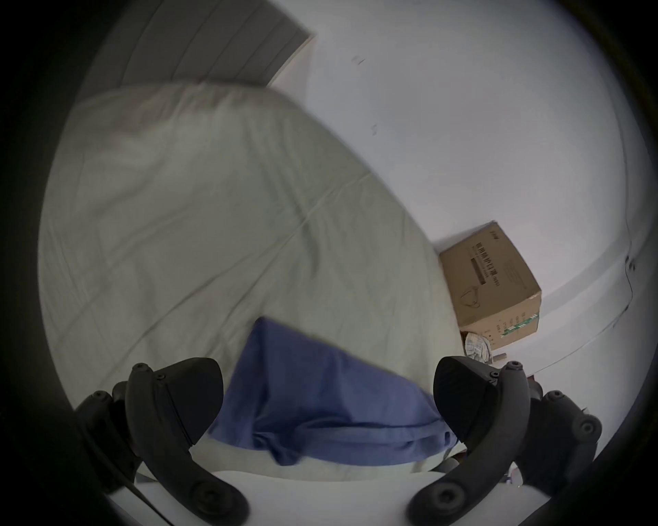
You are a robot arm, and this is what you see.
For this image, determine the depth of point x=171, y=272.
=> 5.2 in
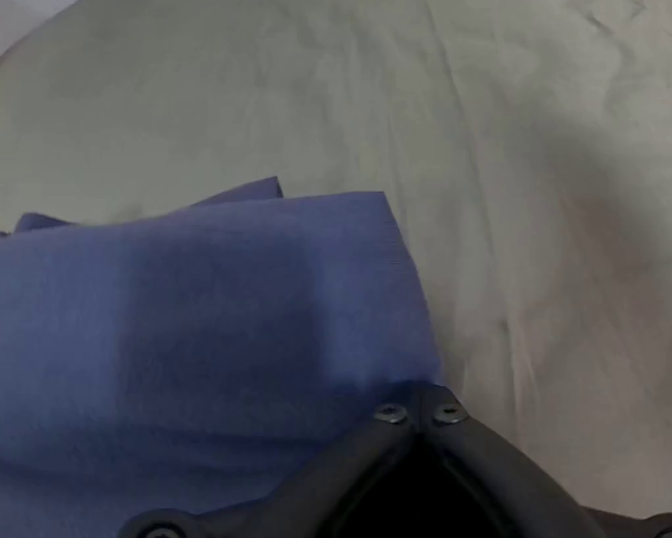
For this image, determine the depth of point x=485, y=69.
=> 7.1 in
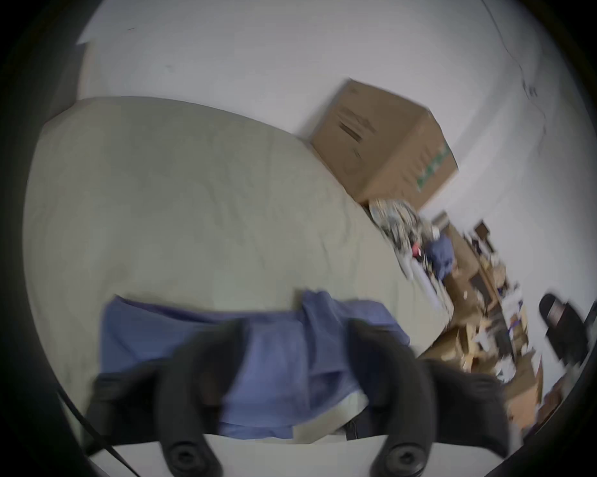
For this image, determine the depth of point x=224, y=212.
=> 12.5 in
